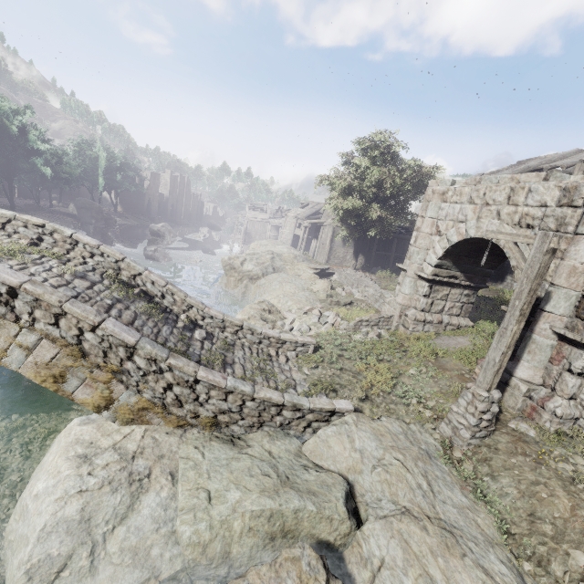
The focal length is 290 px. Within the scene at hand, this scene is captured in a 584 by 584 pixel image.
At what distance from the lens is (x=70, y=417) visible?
7926 millimetres

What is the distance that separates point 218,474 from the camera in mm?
5531

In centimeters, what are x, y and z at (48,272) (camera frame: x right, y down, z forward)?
(-609, -49, 732)

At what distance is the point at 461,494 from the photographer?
577 cm

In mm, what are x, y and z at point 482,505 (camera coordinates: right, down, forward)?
(3650, 4105, 5602)

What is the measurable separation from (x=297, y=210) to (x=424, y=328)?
4231cm

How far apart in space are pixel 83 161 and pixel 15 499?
55.9 m

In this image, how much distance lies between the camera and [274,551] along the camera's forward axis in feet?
15.8

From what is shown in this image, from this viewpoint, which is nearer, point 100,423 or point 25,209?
point 100,423

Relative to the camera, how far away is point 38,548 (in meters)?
4.52

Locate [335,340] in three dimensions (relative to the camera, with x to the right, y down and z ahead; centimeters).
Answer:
(174, 196, 1175)

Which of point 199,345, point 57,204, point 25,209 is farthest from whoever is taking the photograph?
point 57,204

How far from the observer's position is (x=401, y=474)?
5.85m

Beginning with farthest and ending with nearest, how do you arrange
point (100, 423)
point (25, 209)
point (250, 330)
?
point (25, 209), point (250, 330), point (100, 423)

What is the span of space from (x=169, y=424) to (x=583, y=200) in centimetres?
1109

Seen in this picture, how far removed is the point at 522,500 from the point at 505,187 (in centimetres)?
826

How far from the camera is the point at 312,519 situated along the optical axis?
4.93m

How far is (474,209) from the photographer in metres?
10.0

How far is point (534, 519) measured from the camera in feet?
17.1

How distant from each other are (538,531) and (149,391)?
25.4 ft

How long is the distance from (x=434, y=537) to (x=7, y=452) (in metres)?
9.12

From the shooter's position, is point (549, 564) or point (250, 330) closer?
point (549, 564)

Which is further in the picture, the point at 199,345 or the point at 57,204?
the point at 57,204
